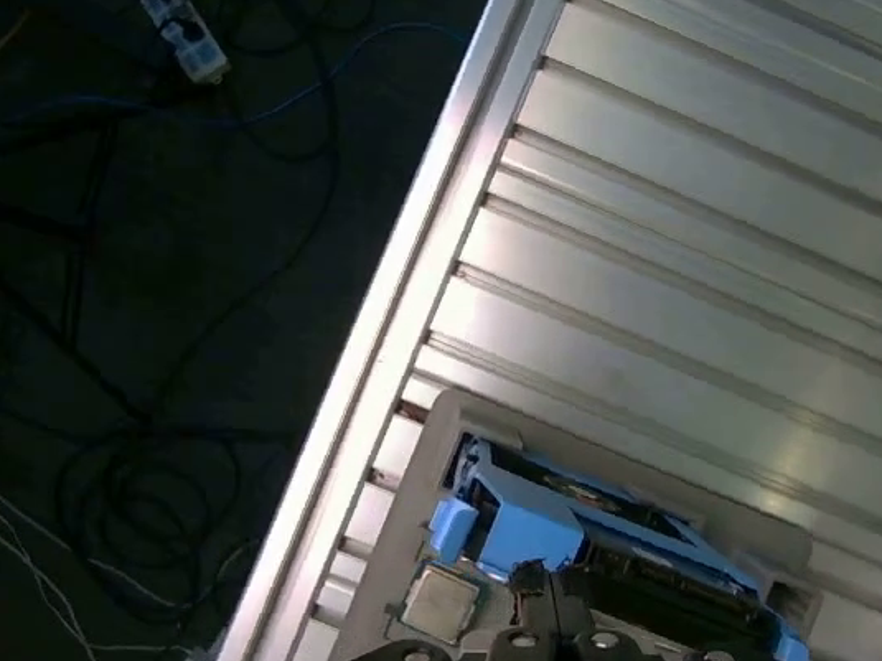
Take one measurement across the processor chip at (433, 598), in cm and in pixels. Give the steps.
Actual span ≈ 3.4 cm
Edges: (411, 587), (470, 617)
Span in the image = √((470 - 411)² + (617 - 587)²) = 66 px
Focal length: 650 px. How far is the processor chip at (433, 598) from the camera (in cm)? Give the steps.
Depth = focal length · actual span / span in the image = 650 · 3.4 / 66 = 33.5 cm
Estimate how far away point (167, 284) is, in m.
1.145
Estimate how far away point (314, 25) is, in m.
1.156
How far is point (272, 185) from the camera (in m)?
1.152
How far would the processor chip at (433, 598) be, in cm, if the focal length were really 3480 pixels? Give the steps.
Depth = focal length · actual span / span in the image = 3480 · 3.4 / 66 = 179.3 cm
